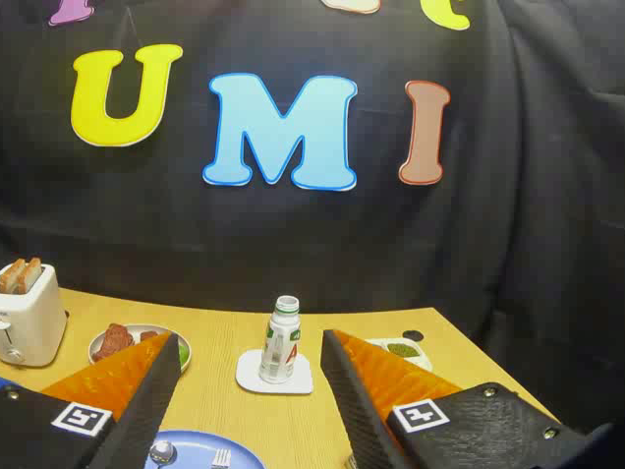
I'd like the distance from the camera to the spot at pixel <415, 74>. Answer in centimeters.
~52.2 centimeters
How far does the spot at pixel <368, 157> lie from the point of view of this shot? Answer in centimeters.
~54.9 centimeters
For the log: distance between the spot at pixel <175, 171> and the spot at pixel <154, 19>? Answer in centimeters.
~34.8 centimeters
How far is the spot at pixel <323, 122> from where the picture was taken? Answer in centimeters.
~51.1 centimeters
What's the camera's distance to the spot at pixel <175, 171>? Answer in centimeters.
~49.9 centimeters
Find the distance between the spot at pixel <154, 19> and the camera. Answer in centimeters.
~41.2 centimeters
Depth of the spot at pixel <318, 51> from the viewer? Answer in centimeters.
~48.0 centimeters
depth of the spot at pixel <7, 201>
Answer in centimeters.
~44.2 centimeters
